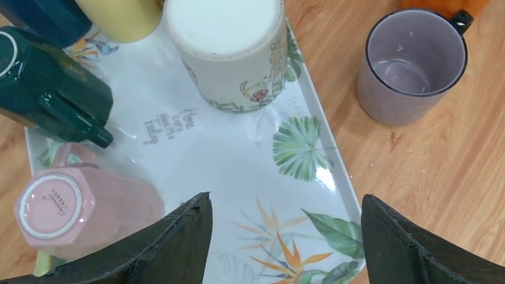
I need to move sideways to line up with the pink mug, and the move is 14.9 cm left.
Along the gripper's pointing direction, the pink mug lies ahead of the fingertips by 5.8 cm.
